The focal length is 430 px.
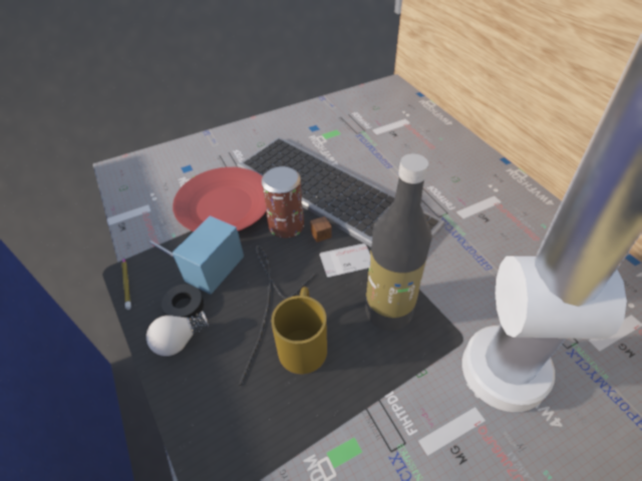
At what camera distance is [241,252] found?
767 millimetres

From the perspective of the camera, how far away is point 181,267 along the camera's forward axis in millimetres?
712

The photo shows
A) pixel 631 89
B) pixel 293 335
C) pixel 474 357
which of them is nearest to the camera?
pixel 631 89

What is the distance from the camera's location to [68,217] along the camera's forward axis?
196.5cm

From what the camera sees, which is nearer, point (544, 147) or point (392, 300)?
point (392, 300)

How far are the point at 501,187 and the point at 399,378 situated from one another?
0.48m

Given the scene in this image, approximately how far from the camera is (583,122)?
2.471 ft

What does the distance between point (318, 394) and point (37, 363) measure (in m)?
0.69

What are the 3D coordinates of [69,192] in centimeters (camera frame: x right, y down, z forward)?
(-120.6, -22.9, 207.7)

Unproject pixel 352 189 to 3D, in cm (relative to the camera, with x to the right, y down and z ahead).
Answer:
(6.3, -10.1, 86.7)

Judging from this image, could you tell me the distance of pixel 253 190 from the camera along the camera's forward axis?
0.88 meters

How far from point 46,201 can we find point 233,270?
5.666 ft

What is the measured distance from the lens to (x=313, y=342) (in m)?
0.57

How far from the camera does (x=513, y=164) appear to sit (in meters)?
0.93

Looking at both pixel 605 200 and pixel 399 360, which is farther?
pixel 399 360

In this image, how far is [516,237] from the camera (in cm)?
79.4

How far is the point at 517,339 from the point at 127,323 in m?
0.57
